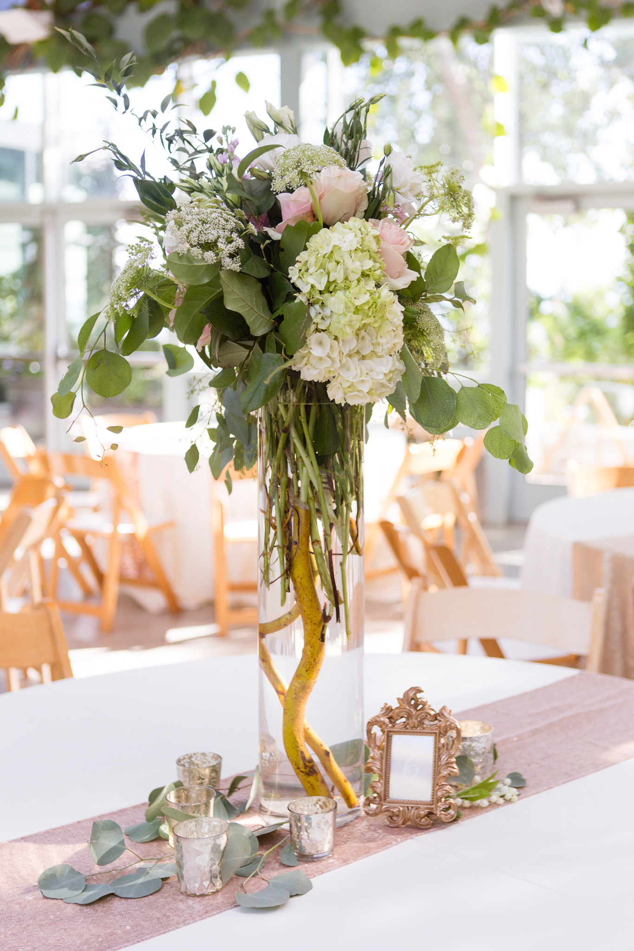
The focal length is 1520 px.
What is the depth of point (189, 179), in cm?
170.2
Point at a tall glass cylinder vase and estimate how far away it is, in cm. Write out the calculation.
Pixel: (311, 601)
Edges: (303, 384), (311, 795)
Size in the image = √((311 − 303)² + (795 − 384)²) = 411 px
Real size ≈ 47.7 cm
Distance from the camera = focal length × real size ÷ size in the image = 1520 × 47.7 ÷ 411 = 176.4 cm
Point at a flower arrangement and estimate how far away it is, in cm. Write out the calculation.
Pixel: (291, 340)
Edges: (268, 106), (354, 802)
Size in the image = √((354 − 268)² + (802 − 106)²) = 701 px
Real size ≈ 79.3 cm
Distance from the camera = focal length × real size ÷ size in the image = 1520 × 79.3 ÷ 701 = 171.9 cm
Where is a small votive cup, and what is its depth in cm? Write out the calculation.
Pixel: (199, 854)
Edges: (197, 894), (202, 816)
Size in the image = √((202 − 197)² + (894 − 816)²) = 78 px
Real size ≈ 8.4 cm
Distance from the camera = focal length × real size ÷ size in the image = 1520 × 8.4 ÷ 78 = 163.7 cm
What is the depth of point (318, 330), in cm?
165.9
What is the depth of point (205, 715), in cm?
216.4
